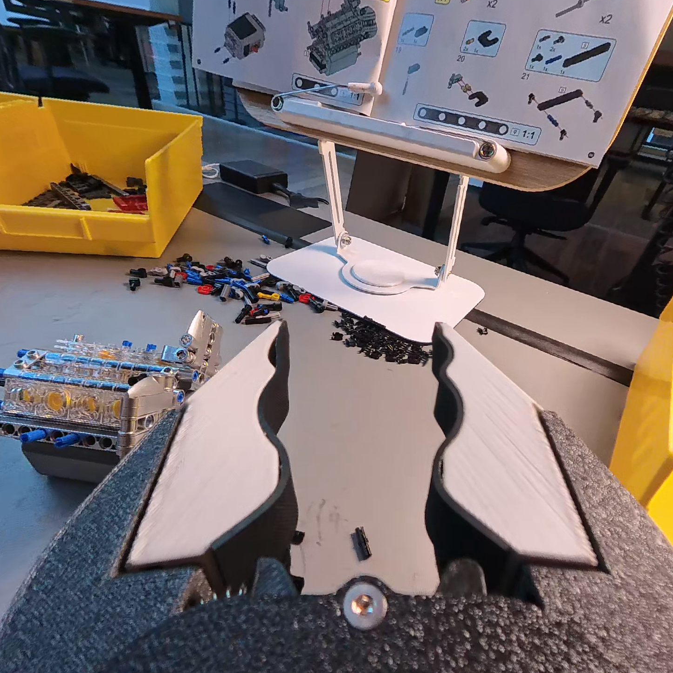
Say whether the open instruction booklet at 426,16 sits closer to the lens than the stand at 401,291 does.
Yes

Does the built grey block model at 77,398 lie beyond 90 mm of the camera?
Yes

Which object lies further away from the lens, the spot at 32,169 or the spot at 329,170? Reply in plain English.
Probably the spot at 32,169.

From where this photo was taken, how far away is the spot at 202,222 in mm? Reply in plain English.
548 mm, roughly.

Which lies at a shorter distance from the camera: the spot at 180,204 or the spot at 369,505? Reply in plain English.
Looks like the spot at 369,505.

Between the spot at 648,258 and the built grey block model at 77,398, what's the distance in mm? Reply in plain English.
Approximately 2025 mm.

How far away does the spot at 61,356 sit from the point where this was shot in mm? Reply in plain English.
Approximately 212 mm.

